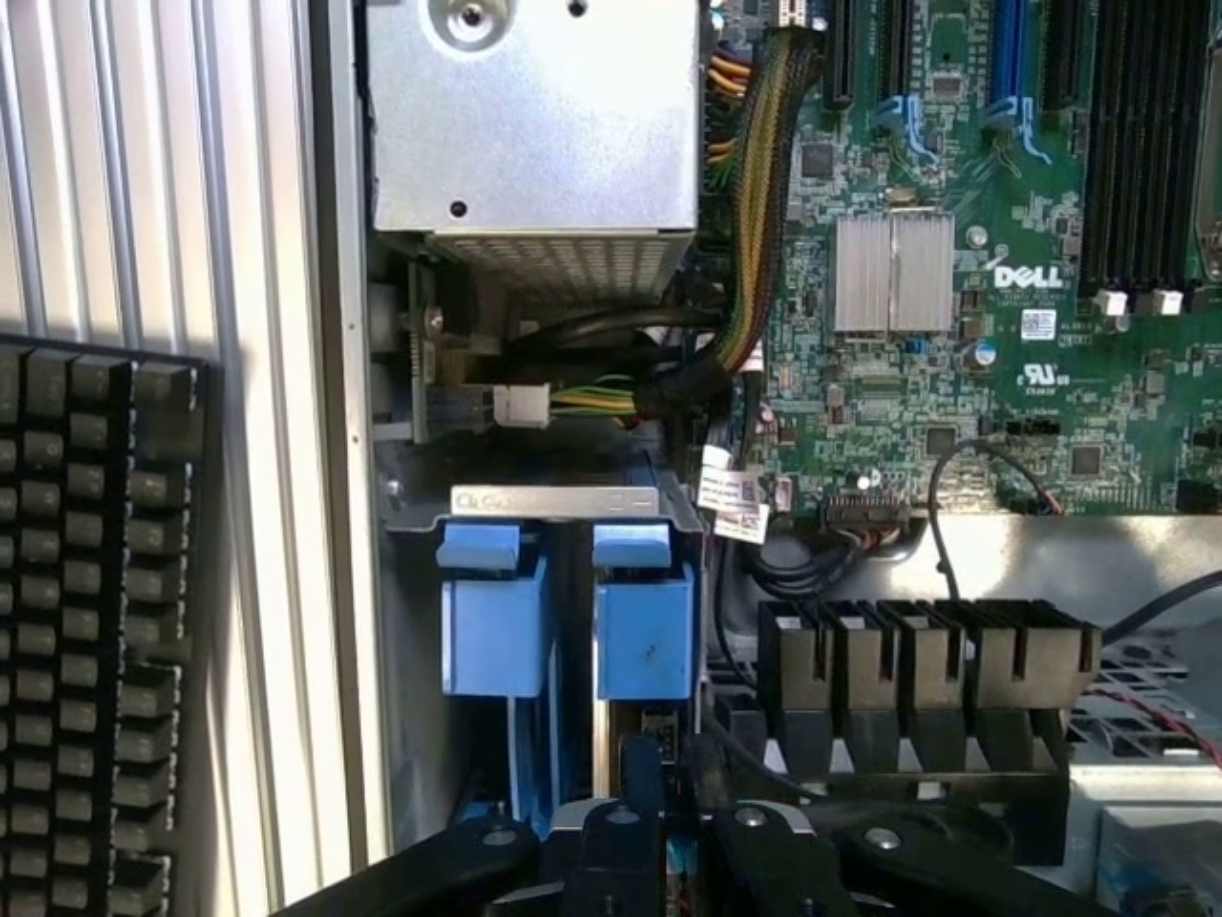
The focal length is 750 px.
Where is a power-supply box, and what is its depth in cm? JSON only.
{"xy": [537, 115], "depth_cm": 14.0}
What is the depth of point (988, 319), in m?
0.285
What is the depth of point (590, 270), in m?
0.194
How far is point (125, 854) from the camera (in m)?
0.309
